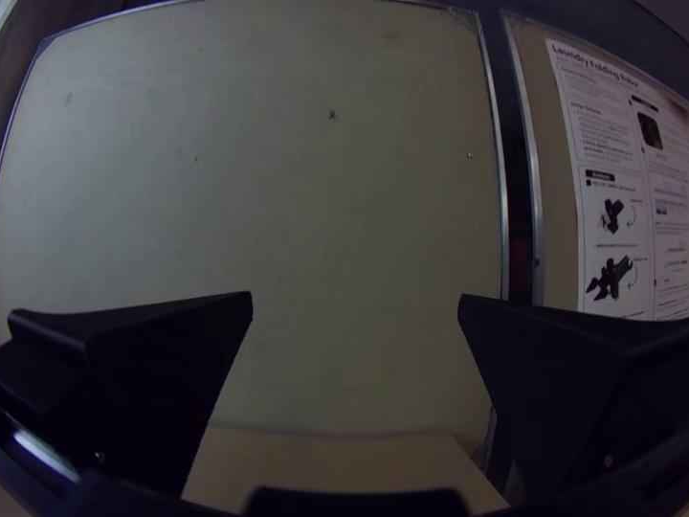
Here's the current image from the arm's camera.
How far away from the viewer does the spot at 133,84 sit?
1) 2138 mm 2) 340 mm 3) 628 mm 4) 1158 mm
3
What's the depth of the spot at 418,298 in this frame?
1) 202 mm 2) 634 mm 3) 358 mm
2
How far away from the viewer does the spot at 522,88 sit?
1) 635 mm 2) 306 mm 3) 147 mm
1
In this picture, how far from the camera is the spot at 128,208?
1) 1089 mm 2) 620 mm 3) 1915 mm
2
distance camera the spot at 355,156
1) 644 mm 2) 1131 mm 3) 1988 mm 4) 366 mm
1
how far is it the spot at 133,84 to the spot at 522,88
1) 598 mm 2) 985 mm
2
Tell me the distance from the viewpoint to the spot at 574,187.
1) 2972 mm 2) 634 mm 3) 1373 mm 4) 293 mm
2
